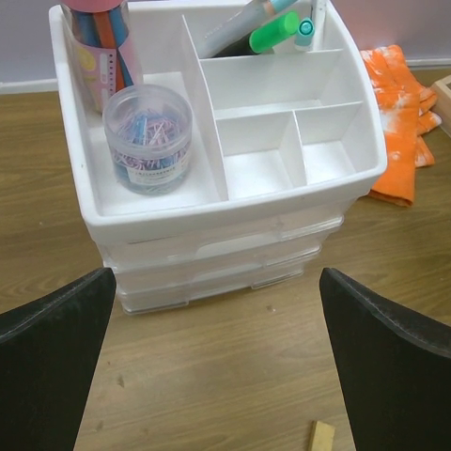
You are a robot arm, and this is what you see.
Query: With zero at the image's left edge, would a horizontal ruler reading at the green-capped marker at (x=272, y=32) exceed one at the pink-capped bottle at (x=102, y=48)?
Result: yes
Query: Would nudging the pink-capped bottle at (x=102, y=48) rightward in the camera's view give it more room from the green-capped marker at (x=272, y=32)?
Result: no
